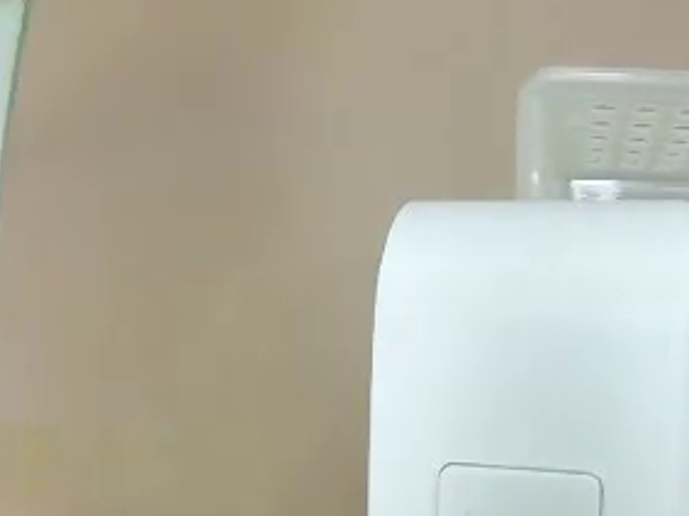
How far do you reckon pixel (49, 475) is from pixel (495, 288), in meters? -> Roughly 0.291 m.
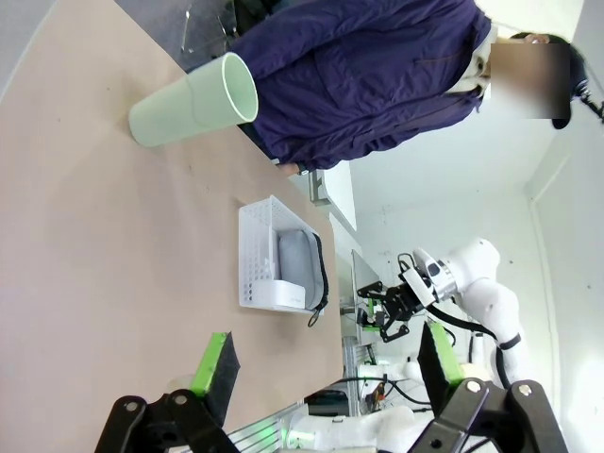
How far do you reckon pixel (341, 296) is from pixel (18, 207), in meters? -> Roughly 1.938 m.
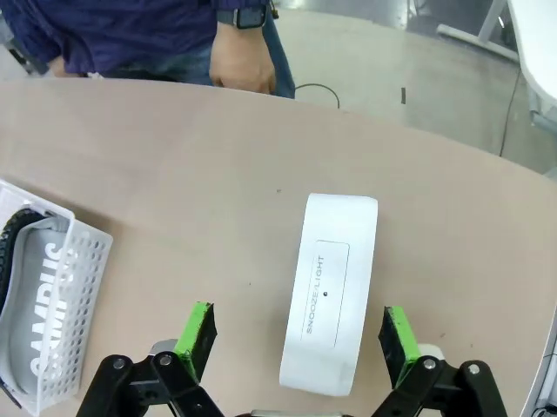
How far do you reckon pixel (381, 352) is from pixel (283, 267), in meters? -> Roughly 0.107 m.
